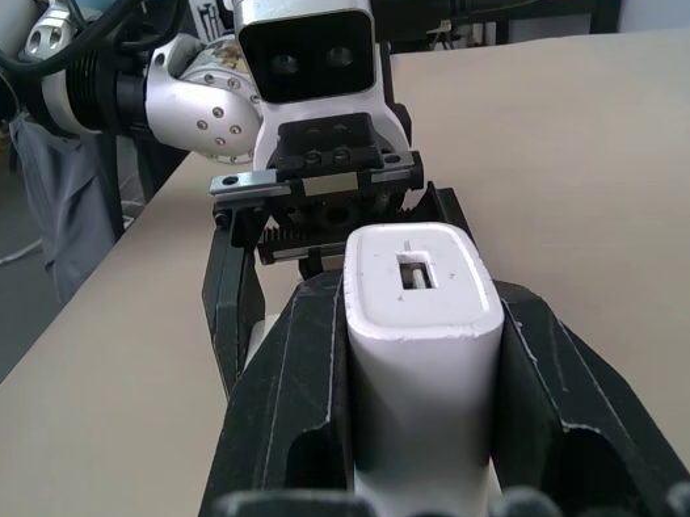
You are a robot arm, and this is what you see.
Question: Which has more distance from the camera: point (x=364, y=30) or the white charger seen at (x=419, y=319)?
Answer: point (x=364, y=30)

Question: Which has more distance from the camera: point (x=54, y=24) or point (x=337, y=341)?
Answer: point (x=54, y=24)

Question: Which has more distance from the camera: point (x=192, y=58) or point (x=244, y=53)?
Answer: point (x=192, y=58)

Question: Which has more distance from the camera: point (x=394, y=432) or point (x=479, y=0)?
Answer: point (x=479, y=0)

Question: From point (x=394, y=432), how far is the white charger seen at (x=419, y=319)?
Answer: 1.8 centimetres

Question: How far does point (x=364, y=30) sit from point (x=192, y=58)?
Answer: 16.4 centimetres

